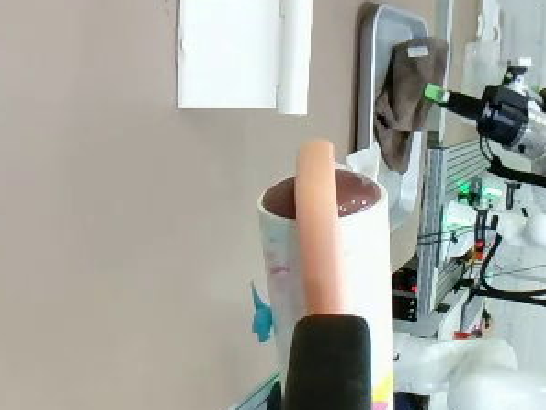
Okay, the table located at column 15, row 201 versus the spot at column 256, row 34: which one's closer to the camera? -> the table located at column 15, row 201
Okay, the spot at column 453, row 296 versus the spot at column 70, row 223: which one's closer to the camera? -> the spot at column 70, row 223
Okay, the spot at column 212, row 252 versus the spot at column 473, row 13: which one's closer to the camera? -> the spot at column 212, row 252
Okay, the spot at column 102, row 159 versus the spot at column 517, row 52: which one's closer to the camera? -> the spot at column 102, row 159
